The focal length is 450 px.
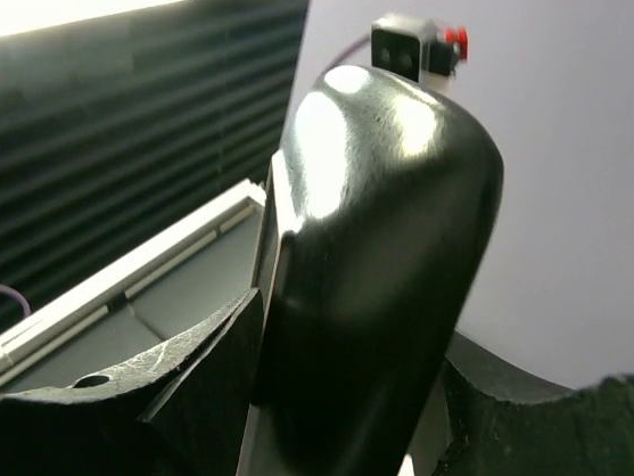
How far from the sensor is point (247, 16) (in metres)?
2.417

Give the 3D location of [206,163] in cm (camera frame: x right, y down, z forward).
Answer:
(-65.2, -44.2, 269.8)

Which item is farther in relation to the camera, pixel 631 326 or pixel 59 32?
pixel 59 32

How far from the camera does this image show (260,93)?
8.911ft

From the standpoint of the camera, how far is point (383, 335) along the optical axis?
0.301ft

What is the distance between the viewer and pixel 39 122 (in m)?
1.927

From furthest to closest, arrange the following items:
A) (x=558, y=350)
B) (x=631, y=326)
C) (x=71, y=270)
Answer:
1. (x=71, y=270)
2. (x=558, y=350)
3. (x=631, y=326)

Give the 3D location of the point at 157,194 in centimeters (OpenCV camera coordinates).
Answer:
(-88.6, -24.4, 254.7)

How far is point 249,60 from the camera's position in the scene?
2565 mm

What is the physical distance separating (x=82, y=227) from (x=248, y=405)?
8.138 ft

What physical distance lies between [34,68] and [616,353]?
2.136 m

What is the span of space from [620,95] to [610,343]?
39.0 centimetres

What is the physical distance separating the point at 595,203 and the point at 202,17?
2175mm

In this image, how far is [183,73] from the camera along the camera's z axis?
90.87 inches

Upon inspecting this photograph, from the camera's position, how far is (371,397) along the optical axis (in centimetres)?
9.6

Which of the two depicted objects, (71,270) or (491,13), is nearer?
(491,13)

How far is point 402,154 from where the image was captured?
0.301 ft
